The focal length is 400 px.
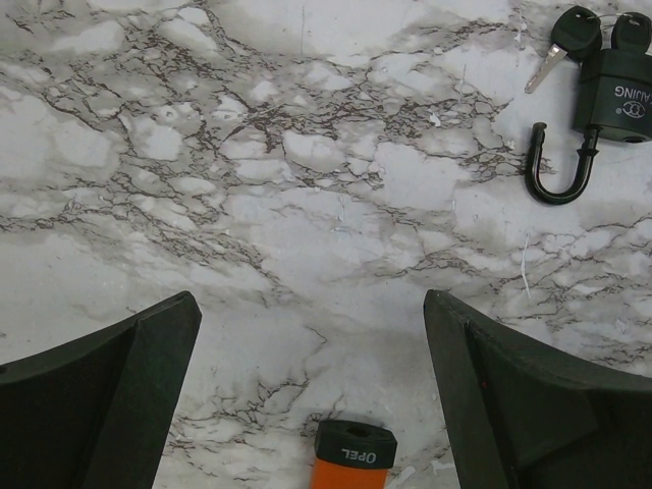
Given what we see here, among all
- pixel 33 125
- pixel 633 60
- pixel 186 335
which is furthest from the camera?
pixel 633 60

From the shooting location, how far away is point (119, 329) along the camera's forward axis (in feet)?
0.33

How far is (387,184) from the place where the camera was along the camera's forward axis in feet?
0.84

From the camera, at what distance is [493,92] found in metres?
0.27

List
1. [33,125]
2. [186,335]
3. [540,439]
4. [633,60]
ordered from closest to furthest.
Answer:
1. [540,439]
2. [186,335]
3. [33,125]
4. [633,60]

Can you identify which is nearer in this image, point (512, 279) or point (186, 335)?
point (186, 335)

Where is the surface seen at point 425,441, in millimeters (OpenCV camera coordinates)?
(61, 122, 252)

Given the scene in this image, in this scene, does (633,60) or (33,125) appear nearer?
(33,125)

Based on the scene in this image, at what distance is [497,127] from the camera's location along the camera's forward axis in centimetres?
26.7

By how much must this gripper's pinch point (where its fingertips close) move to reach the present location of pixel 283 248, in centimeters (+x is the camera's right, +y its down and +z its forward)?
(-2.1, -2.0, 9.5)

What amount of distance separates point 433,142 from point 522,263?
10.0 centimetres

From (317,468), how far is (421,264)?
13.6cm

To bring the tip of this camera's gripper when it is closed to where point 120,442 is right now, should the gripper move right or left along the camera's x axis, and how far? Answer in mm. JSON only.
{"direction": "left", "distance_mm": 42}

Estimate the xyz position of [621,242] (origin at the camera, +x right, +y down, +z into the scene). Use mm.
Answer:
(205, -5, 277)

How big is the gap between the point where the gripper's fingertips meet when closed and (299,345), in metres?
0.10

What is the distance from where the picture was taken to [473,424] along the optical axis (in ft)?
0.33

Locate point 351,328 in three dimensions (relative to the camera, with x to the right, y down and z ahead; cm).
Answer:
(1.4, 4.9, 24.8)

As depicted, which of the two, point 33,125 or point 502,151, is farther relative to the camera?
point 502,151

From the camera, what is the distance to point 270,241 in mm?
243

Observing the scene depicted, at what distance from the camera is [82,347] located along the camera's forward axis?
0.09 metres

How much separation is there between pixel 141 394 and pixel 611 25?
36.5 centimetres

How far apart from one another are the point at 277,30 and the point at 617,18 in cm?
22.1

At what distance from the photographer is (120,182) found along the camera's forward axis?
0.764 ft

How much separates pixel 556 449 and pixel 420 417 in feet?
0.66

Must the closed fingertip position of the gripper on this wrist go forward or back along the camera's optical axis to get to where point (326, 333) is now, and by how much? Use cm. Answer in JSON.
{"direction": "forward", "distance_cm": 9.7}

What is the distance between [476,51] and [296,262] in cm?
18.6

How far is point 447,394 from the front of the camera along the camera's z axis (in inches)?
4.83
